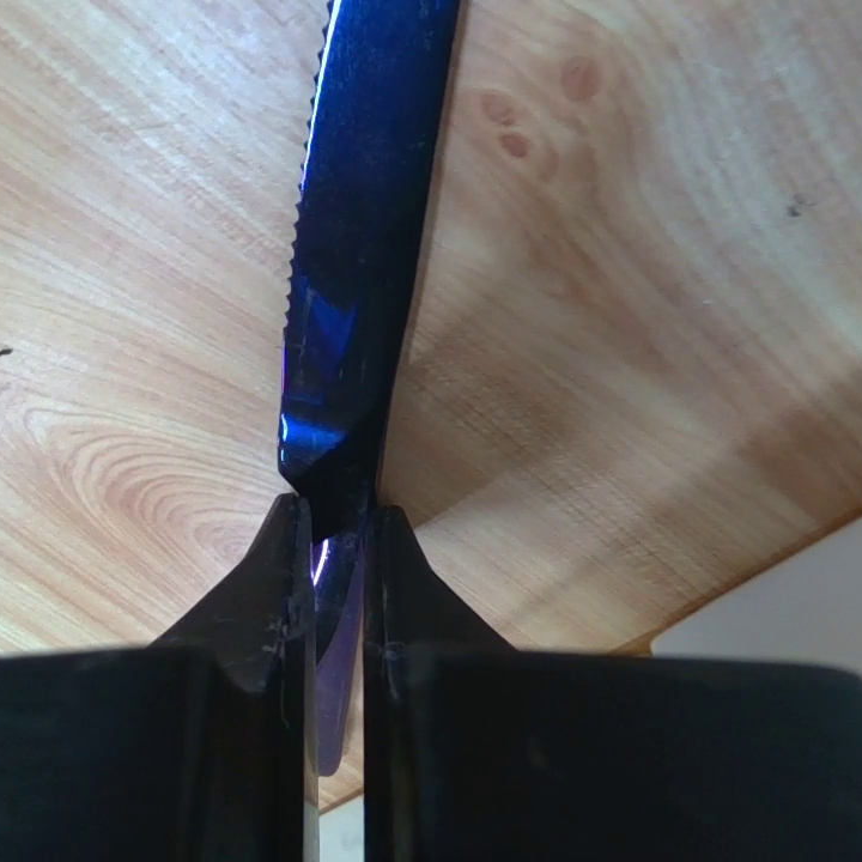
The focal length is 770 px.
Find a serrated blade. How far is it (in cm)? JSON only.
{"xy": [382, 82], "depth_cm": 10.3}
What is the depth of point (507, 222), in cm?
11.2
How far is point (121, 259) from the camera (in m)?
0.130
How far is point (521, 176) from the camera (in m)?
0.108
